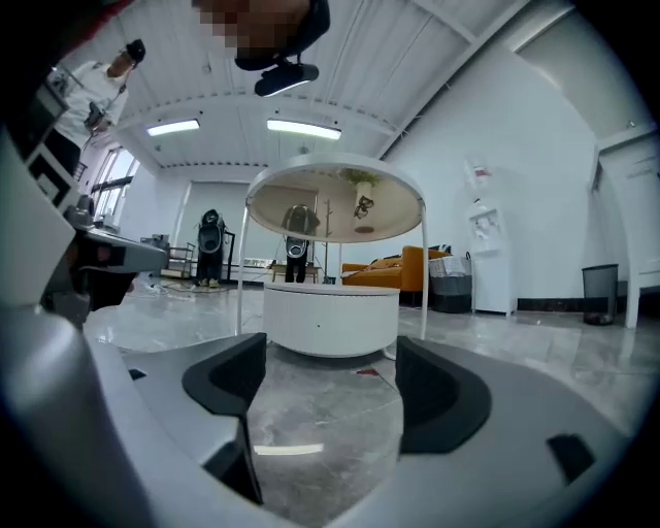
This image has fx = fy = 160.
front-most of the point at [330, 254], the point at [361, 274]: the point at [361, 274]
nearer to lens (the point at [399, 249] / the point at [233, 312]): the point at [233, 312]
the point at [358, 396] depth from viewpoint: 0.23 metres
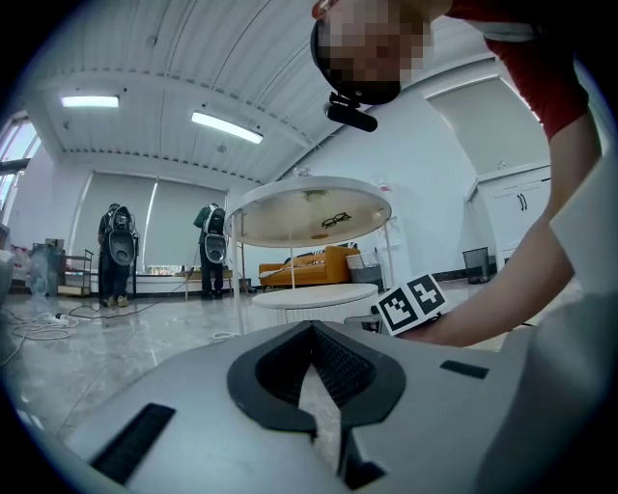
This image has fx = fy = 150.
front-most of the point at [365, 212], the point at [190, 201]: the point at [365, 212]
nearer to lens (the point at [185, 162] / the point at [383, 144]): the point at [383, 144]
the point at [275, 257] depth from viewpoint: 3.48 metres
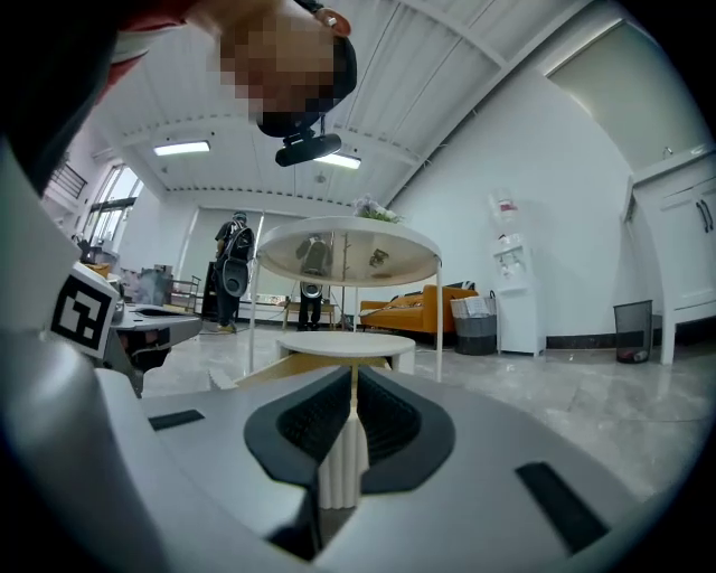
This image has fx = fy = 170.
front-most of the point at [402, 299], the point at [482, 184]: the point at [482, 184]
nearer to lens (the point at [282, 291] / the point at [382, 153]): the point at [382, 153]
the point at [346, 186] depth from viewpoint: 3.28 metres
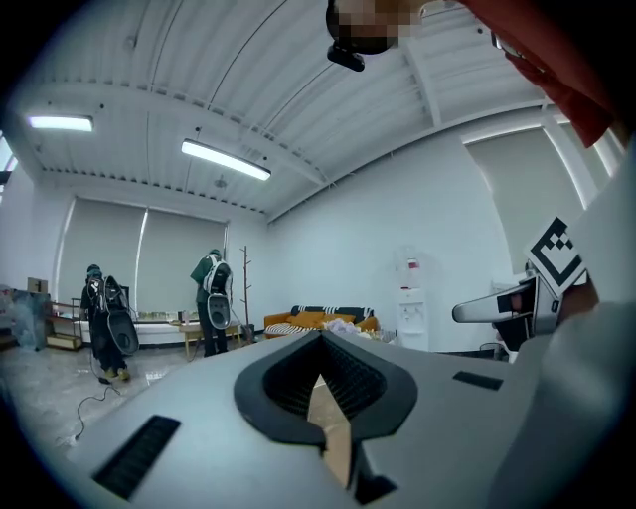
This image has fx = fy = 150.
front-most of the point at [260, 288], the point at [248, 157]: the point at [248, 157]
nearer to lens (the point at [269, 324] / the point at [446, 213]): the point at [446, 213]
the point at [423, 254] depth from viewpoint: 1.51 metres
